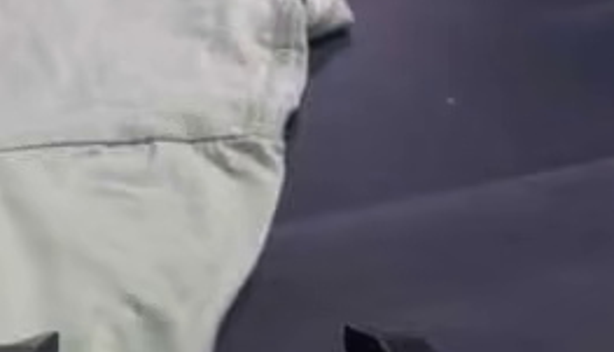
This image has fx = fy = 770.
From the viewpoint of this photo, the spot at (171, 273) is 25.0cm away.
Along the camera's viewing axis, the spot at (94, 26) is 36.0cm out.
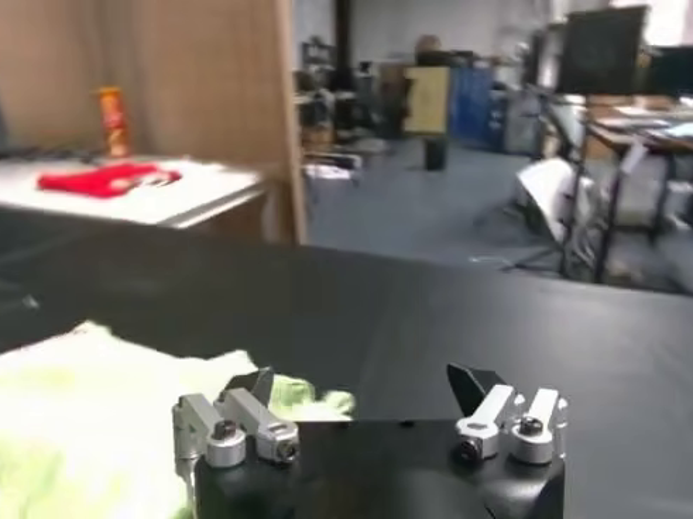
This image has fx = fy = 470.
From the viewpoint of this photo, the spot at (377, 241) is 298.3cm away.
Along the camera's viewing axis, the spot at (24, 327) is 50.1cm out.
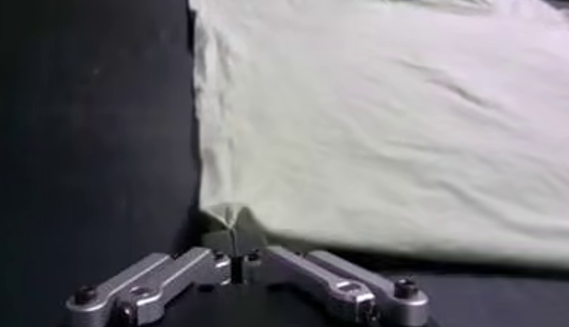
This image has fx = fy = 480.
From the viewpoint of this photo, the spot at (85, 264) is 22.5cm away.
Along the camera's viewing axis, the spot at (414, 93) is 42.3cm out.
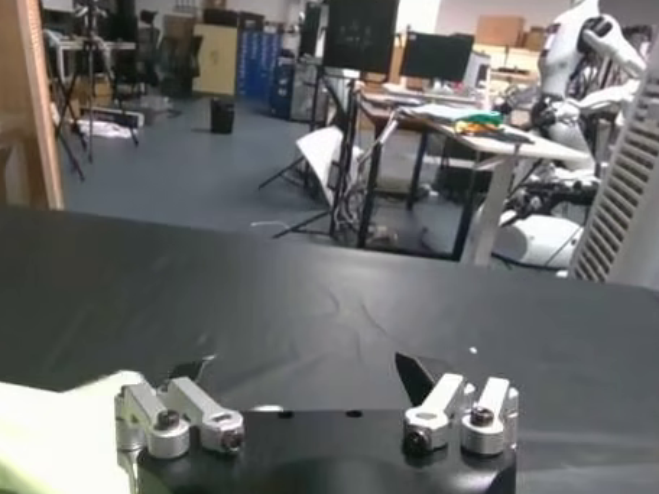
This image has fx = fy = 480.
From the viewpoint of this photo, the spot at (301, 332) is 42.7cm away.
Along the camera's viewing axis, the spot at (156, 490) is 13.1cm out.
